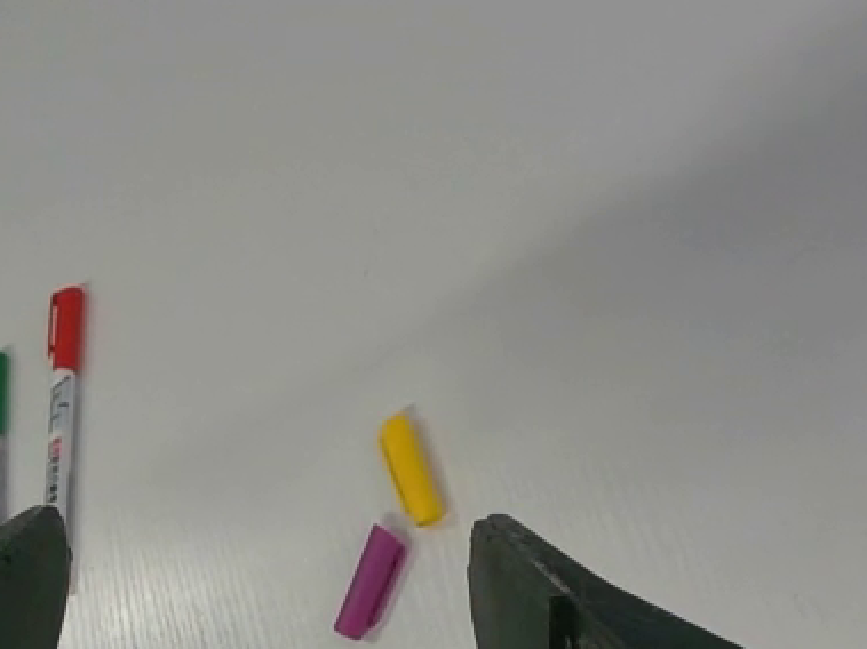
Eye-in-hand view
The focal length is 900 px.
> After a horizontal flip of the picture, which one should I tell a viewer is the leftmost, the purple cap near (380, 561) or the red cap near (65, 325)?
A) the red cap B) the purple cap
B
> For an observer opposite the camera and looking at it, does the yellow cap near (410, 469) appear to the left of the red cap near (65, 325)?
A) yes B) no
A
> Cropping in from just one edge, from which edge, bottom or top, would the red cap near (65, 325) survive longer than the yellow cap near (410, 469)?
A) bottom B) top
A
